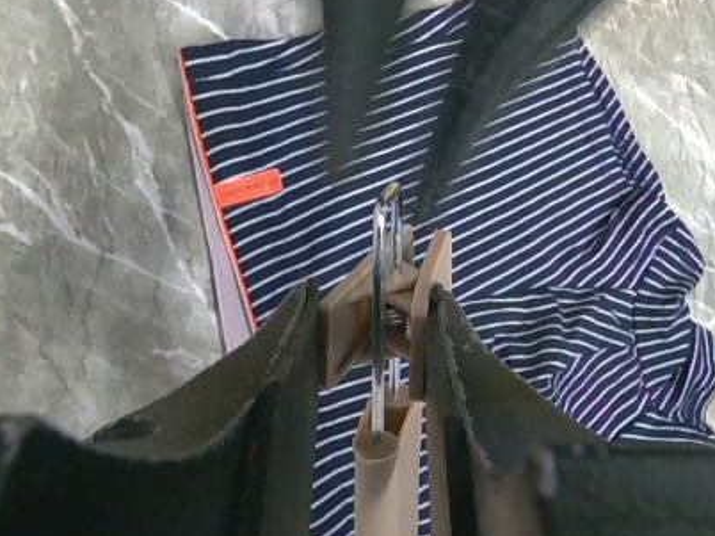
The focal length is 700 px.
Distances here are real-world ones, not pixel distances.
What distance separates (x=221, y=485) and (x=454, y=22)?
12.64 inches

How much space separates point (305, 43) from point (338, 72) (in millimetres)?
194

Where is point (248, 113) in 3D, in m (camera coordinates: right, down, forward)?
(-0.046, -0.066, 0.295)

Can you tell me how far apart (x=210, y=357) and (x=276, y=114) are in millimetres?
105

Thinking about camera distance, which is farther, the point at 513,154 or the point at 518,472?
the point at 513,154

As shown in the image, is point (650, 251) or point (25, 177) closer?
point (25, 177)

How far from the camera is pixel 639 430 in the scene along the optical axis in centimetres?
35.7

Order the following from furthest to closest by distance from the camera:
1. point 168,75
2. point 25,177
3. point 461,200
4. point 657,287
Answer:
point 657,287, point 461,200, point 168,75, point 25,177

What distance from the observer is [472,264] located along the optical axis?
0.330 meters

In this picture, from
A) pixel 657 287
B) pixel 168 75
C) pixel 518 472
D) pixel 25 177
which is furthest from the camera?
pixel 657 287

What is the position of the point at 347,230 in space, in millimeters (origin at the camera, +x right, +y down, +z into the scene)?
(-4, -17, 308)

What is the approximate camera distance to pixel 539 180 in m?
0.356

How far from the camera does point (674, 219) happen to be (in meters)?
0.365

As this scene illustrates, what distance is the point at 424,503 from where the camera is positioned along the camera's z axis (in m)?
0.299

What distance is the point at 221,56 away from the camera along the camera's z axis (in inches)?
11.57

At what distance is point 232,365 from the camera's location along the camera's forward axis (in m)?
0.102

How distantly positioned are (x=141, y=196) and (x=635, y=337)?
0.837 feet

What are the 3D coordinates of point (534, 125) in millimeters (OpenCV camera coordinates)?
(94, -75, 360)

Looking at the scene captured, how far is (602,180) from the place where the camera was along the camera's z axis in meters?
0.372

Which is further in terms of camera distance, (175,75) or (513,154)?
(513,154)

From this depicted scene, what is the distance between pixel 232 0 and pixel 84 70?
7.2 cm

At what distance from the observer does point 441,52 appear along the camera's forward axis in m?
0.339

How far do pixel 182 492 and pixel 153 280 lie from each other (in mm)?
231
